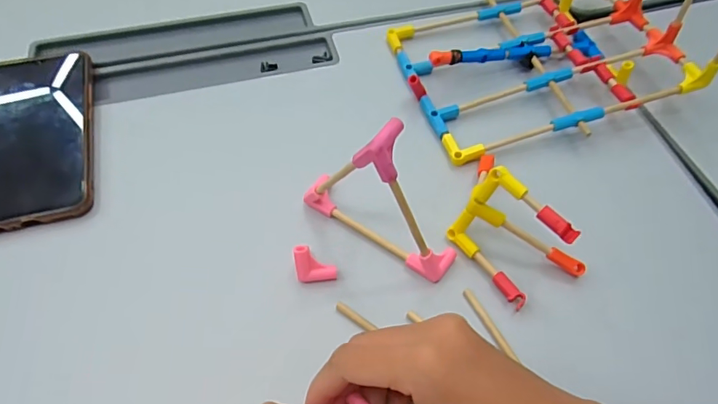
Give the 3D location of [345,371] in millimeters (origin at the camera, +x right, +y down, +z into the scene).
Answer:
(-6, 80, 218)

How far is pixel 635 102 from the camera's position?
364mm

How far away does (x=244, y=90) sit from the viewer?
42.1cm

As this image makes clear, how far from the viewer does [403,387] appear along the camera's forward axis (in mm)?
200

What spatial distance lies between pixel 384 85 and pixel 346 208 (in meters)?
0.132

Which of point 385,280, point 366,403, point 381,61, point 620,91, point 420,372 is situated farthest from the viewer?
point 381,61

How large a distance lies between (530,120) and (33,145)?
1.238 feet

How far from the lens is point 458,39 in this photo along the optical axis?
45.4cm

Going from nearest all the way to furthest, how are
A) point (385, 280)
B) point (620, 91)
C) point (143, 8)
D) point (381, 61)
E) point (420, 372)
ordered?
point (420, 372), point (385, 280), point (620, 91), point (381, 61), point (143, 8)

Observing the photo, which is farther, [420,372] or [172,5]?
[172,5]

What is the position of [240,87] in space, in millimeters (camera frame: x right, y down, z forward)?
(-101, -98, 420)

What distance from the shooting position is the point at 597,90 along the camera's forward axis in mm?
409

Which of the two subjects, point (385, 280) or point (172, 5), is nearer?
point (385, 280)

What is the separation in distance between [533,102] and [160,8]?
0.685 m

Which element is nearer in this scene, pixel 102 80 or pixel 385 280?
pixel 385 280

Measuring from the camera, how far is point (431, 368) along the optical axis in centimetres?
19.6

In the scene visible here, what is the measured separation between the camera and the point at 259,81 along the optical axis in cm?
42.4

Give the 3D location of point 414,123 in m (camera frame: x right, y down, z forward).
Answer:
(0.046, -0.063, 0.389)

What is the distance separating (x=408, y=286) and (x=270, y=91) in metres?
0.220

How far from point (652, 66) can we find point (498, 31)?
142 millimetres

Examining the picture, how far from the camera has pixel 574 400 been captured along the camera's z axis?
0.217 metres

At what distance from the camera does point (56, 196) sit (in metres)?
0.332

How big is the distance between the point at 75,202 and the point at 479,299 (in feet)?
0.912
